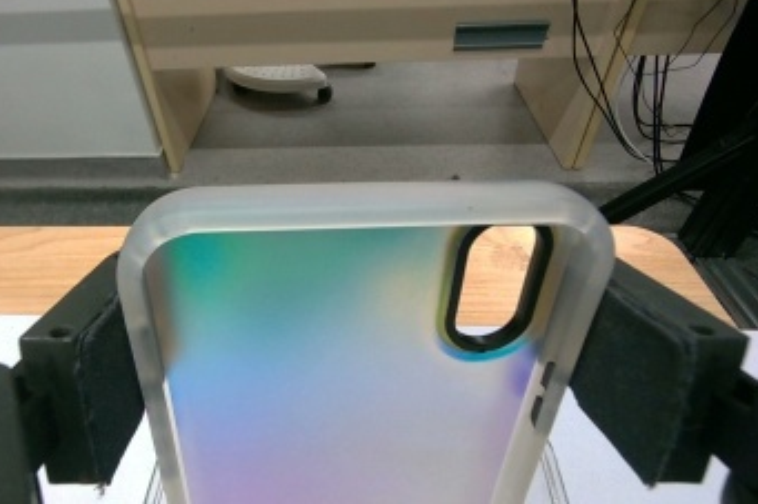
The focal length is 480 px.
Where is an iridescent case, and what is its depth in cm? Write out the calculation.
Position in the image: (327, 398)
Edges: (132, 343), (581, 343)
Size in the image = 581 - 132 = 449 px
Real size ≈ 7.1 cm
Depth = focal length * real size / size in the image = 480 * 7.1 / 449 = 7.6 cm
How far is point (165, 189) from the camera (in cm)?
143.3
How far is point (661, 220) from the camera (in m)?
1.232
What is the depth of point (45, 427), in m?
0.063
